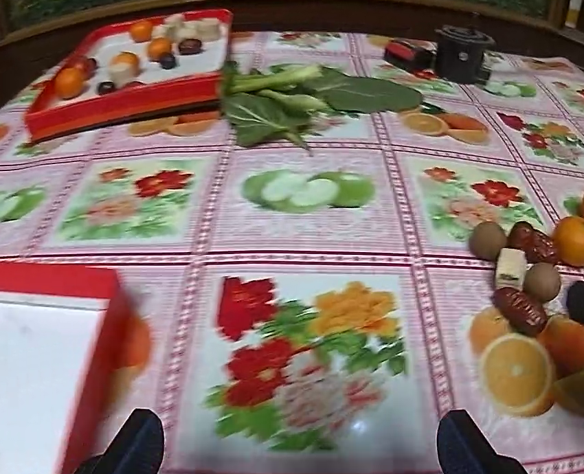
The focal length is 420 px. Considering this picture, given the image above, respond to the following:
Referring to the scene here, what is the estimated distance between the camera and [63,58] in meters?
1.116

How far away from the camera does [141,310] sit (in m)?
0.206

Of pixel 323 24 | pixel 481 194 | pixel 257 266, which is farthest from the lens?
pixel 323 24

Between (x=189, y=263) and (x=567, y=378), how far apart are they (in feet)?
0.694

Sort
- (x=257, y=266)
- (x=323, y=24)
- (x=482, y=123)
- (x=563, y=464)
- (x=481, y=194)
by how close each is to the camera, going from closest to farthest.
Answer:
(x=563, y=464) → (x=257, y=266) → (x=481, y=194) → (x=482, y=123) → (x=323, y=24)

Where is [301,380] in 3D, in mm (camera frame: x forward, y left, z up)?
(176, -4, -62)

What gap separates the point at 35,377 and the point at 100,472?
0.412 ft

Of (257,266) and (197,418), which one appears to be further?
(257,266)

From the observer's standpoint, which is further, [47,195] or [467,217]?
[47,195]

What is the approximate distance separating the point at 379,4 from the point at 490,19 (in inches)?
13.68

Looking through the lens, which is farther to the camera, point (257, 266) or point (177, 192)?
point (177, 192)

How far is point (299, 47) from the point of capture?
0.514 metres

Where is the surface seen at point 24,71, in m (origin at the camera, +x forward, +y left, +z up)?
(1.113, 0.862, 0.575)

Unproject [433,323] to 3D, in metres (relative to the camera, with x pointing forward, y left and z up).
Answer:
(0.198, -0.070, -0.042)

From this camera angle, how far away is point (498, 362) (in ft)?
0.593

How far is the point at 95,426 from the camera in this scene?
0.152m

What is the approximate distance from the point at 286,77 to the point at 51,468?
35.4 centimetres

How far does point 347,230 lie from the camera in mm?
248

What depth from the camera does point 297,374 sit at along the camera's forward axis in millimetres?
178

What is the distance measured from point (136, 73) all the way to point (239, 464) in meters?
0.429

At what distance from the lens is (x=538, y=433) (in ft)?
0.499

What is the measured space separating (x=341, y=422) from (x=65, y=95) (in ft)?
1.450

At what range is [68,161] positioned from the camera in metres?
0.325
